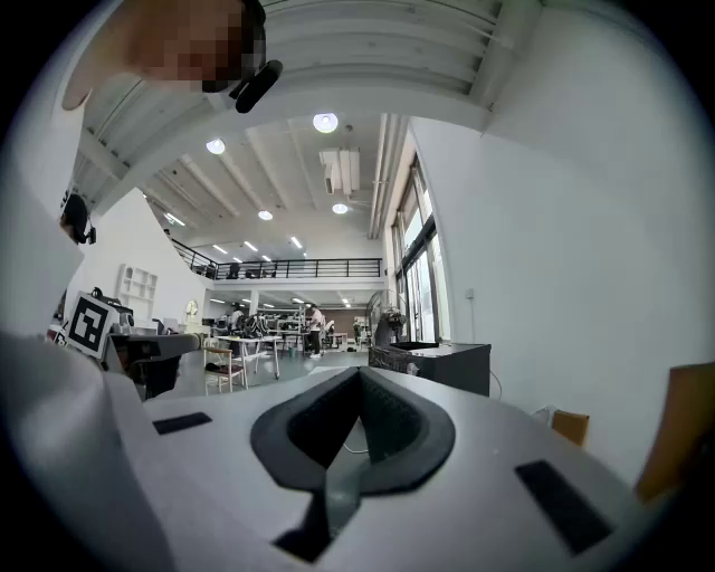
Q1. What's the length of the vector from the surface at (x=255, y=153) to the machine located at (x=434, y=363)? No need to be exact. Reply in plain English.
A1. It comes to 6.4 metres.

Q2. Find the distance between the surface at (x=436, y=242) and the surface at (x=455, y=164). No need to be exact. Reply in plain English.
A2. Roughly 1.5 metres in a straight line.

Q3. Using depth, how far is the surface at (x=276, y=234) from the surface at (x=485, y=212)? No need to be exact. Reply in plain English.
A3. roughly 7.4 metres

